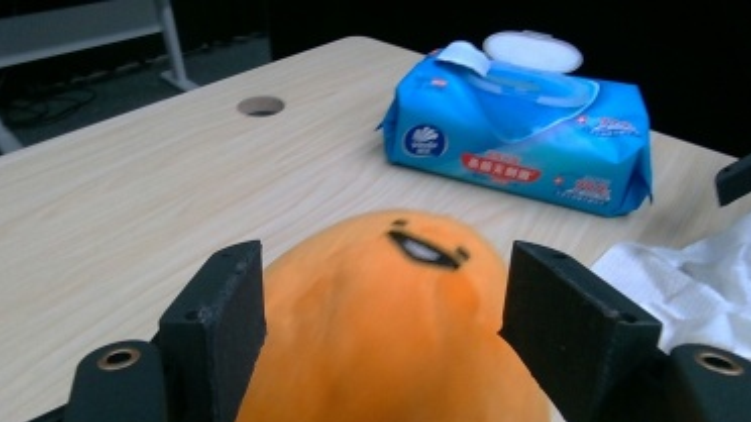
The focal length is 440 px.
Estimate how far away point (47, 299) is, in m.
0.266
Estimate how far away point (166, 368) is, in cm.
6.7
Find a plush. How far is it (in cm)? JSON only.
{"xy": [396, 398], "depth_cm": 12.9}
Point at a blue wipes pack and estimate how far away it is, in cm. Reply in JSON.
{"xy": [529, 132], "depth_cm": 32.1}
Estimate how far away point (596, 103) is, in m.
0.338
